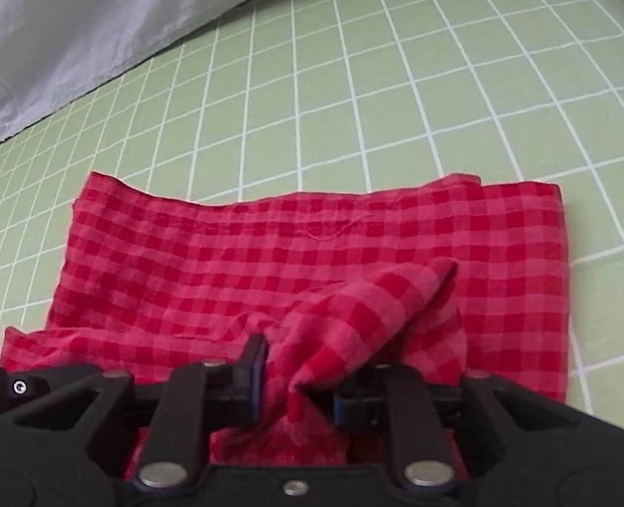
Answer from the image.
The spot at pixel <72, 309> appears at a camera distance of 23.2 cm.
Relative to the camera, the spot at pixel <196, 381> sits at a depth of 8.7 cm.
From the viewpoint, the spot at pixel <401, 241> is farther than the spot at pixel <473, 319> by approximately 3.0 cm.
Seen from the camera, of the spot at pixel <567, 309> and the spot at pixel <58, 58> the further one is the spot at pixel <58, 58>.
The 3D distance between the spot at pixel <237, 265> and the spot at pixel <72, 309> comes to 10.1 cm.
